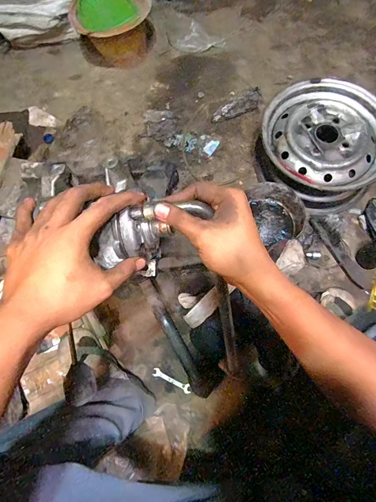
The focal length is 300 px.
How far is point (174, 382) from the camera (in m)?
0.741
